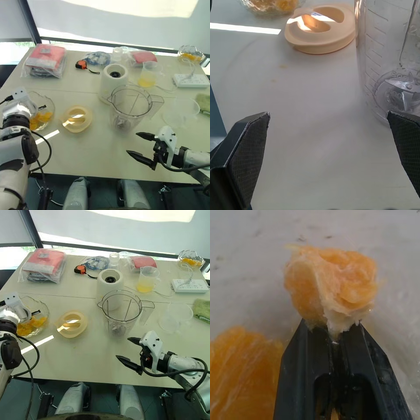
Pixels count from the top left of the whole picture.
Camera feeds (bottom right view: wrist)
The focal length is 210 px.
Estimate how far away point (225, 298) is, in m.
0.124
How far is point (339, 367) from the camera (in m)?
0.068
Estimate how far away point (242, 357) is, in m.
0.081
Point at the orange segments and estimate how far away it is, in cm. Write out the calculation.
Pixel: (330, 284)
Opposite edges: (284, 286), (374, 299)
Span in the image = √((374 − 284)² + (299 − 286)²) = 91 px
Physical span ≈ 3.4 cm
Depth = focal length × physical span / span in the image = 210 × 3.4 / 91 = 7.8 cm
